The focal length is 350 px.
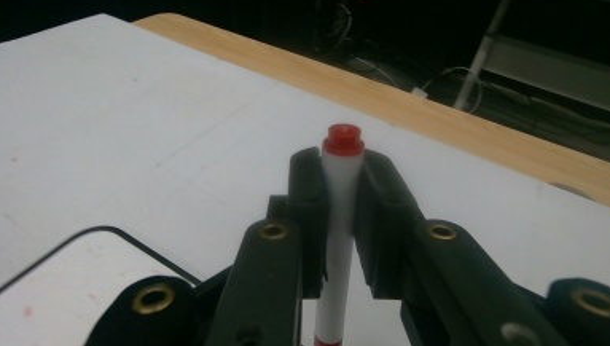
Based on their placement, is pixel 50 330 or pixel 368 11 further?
pixel 368 11

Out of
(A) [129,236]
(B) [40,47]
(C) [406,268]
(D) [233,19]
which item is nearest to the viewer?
(C) [406,268]

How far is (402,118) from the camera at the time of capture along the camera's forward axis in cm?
34.4

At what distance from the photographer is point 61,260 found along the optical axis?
184mm

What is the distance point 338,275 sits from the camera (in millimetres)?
104

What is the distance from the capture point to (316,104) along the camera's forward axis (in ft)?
1.042

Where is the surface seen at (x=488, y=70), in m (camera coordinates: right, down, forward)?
(0.759, -0.422, 1.414)

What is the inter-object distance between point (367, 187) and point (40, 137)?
275mm

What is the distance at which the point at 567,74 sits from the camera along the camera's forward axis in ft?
4.163

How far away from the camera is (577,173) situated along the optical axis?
0.979 feet

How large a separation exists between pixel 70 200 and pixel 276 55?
0.290 metres

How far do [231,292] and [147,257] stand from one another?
0.508 ft

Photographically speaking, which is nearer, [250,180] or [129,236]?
[129,236]

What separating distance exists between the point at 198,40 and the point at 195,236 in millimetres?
323

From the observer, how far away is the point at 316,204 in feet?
0.253

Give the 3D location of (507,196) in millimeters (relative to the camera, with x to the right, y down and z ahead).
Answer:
(145, 17, 245)

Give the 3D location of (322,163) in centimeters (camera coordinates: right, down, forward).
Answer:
(0.5, -0.3, 9.4)

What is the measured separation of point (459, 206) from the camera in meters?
0.235

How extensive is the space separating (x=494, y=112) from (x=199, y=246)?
160.0 cm

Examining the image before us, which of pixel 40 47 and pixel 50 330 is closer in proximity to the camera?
pixel 50 330

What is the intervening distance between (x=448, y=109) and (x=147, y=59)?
320 mm

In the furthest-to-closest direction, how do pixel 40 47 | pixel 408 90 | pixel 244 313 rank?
pixel 408 90 > pixel 40 47 > pixel 244 313

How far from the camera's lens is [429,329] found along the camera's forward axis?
6.7cm
